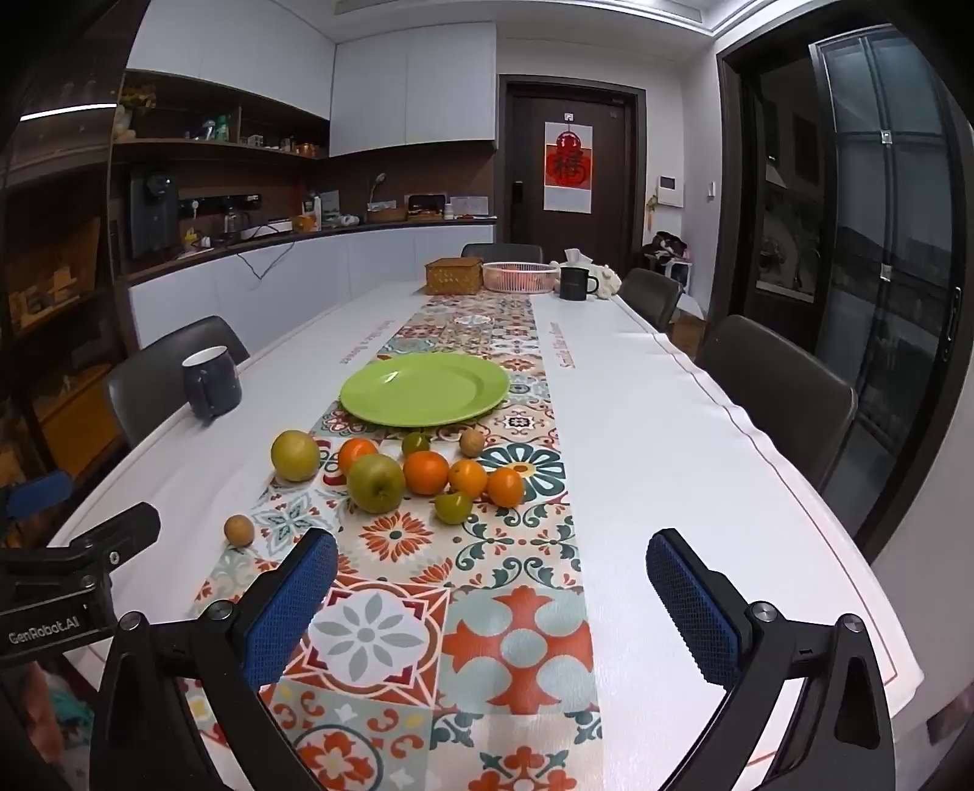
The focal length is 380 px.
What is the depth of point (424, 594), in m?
0.231
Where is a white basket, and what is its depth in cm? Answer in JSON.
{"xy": [505, 275], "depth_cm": 110.1}
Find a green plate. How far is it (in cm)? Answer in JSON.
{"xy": [431, 388], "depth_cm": 49.9}
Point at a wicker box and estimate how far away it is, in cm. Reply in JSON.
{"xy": [448, 275], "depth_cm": 107.0}
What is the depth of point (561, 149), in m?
2.039
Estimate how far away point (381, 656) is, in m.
0.187
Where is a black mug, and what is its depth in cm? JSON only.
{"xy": [211, 383], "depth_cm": 41.4}
